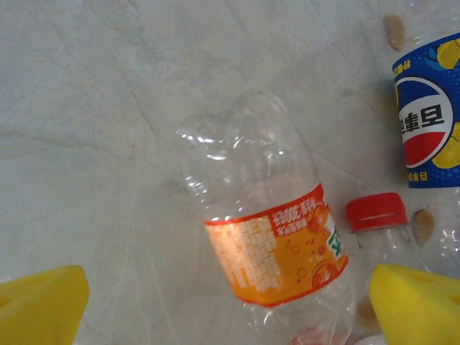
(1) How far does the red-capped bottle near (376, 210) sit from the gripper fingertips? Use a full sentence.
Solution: From the fingertips, the distance to the red-capped bottle near (376, 210) comes to 10.0 centimeters.
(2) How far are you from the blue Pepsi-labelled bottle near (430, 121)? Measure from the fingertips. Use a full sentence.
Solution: The Euclidean distance from the gripper fingertips to the blue Pepsi-labelled bottle near (430, 121) is 13.5 centimeters.
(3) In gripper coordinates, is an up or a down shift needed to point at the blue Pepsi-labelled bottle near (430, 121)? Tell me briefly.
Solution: The gripper should go up.
